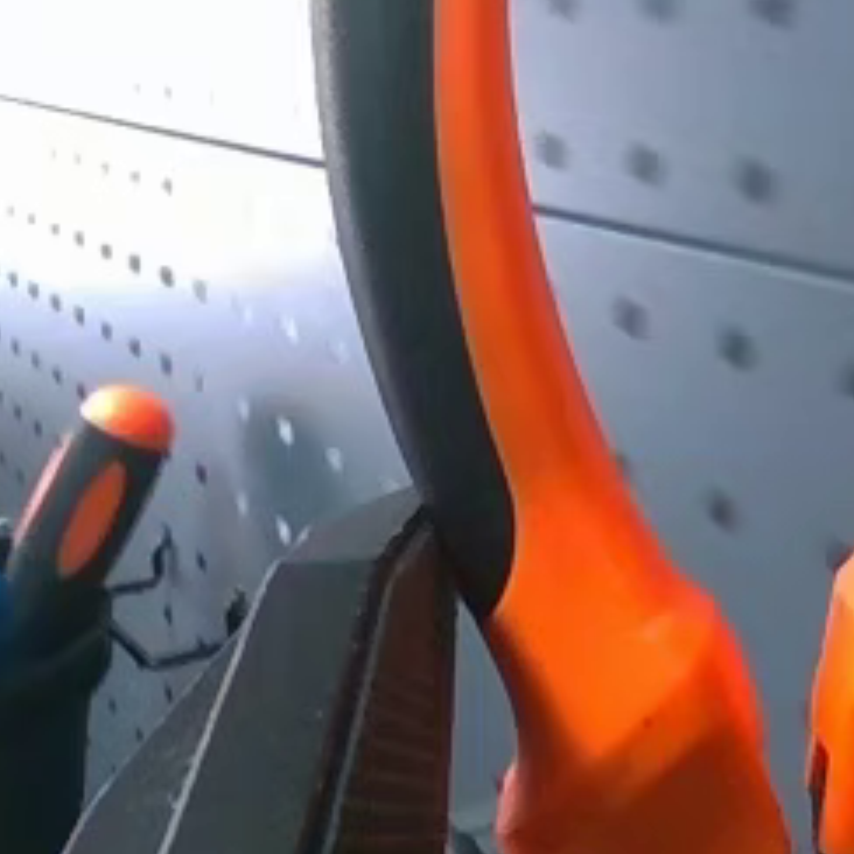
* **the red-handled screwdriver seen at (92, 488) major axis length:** 2.8 in
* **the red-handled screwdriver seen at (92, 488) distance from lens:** 13.3 in
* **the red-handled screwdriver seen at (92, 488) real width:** 1.0 in
